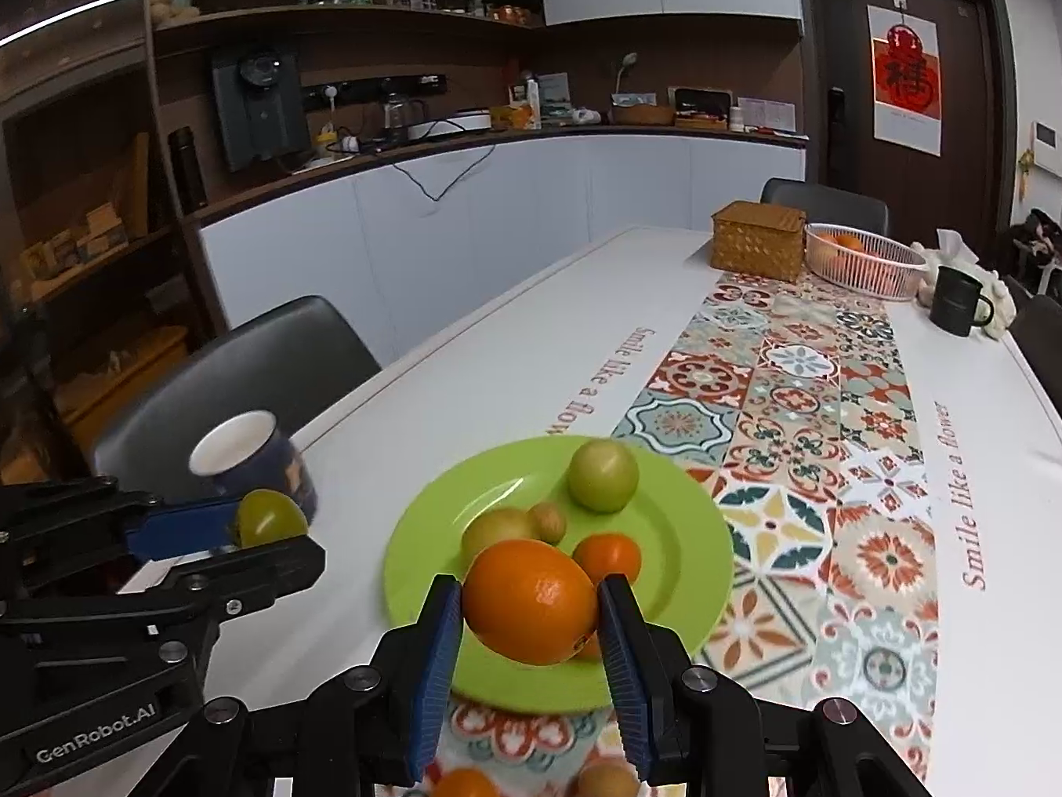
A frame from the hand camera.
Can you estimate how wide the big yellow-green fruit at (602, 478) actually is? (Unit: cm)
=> ~4.7 cm
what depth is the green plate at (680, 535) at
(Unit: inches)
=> ~11.8 in
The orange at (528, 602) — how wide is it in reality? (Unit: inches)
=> ~1.2 in
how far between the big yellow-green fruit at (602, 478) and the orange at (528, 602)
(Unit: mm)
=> ~219 mm
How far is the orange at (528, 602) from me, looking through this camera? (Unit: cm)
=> ~10.1 cm
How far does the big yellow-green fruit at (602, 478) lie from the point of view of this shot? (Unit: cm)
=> ~31.4 cm
